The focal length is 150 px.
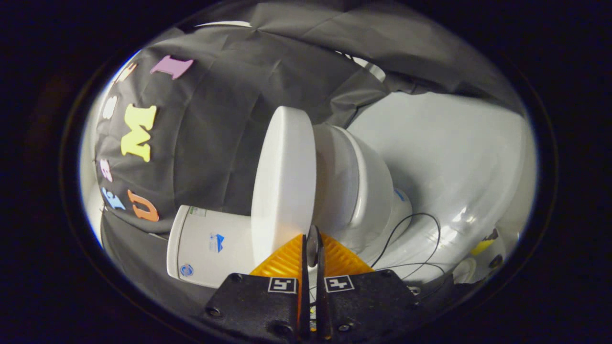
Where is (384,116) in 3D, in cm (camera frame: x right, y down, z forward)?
(38.0, -34.4, 67.5)

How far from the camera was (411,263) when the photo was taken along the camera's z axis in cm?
30.5

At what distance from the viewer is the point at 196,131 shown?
2.387 feet

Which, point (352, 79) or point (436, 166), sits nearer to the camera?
point (436, 166)

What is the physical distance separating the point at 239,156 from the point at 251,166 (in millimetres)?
128

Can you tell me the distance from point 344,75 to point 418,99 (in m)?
0.488

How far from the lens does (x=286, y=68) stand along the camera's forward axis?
2.302 feet

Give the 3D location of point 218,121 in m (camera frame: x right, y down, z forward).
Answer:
(-0.573, -0.378, 0.780)

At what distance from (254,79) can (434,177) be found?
106.9 cm

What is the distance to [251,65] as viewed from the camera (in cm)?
64.2

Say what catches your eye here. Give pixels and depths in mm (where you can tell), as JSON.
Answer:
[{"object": "tank", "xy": [211, 246], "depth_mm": 372}, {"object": "bowl", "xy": [364, 191]}, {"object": "lid", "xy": [284, 181]}]

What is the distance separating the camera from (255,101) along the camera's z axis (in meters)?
0.828

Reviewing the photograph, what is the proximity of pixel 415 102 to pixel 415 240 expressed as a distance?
64.3 centimetres

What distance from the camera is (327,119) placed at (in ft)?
3.398

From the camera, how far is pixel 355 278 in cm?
6.5

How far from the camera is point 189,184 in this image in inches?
33.12

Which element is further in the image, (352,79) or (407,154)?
(352,79)

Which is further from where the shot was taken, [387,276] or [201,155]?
[201,155]
